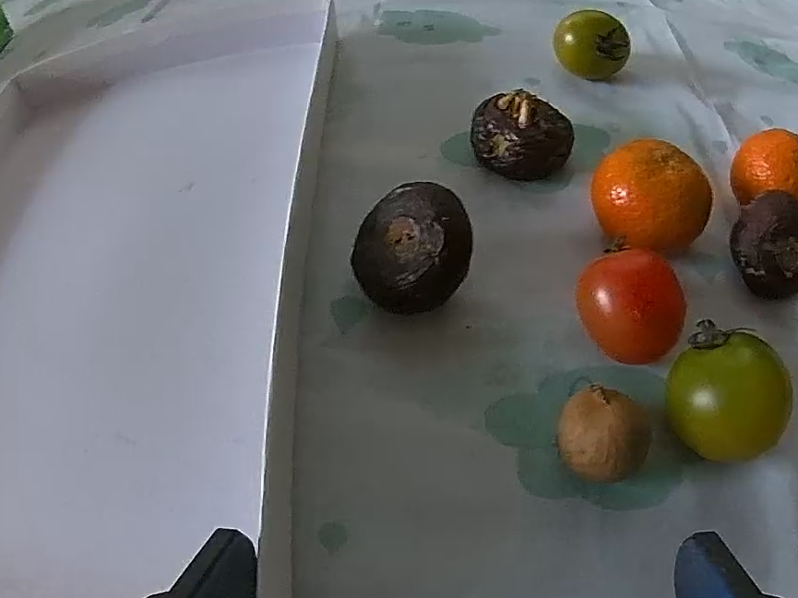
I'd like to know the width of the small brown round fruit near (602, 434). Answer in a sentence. Edge to edge, the small brown round fruit near (602, 434) spans 2.4 cm.
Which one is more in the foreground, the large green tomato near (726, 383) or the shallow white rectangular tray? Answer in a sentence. Out of the large green tomato near (726, 383) and the shallow white rectangular tray, closest to the camera is the large green tomato.
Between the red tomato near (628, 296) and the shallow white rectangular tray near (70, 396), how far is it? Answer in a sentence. Taking depth into account, the shallow white rectangular tray near (70, 396) and the red tomato near (628, 296) are 18.3 cm apart.
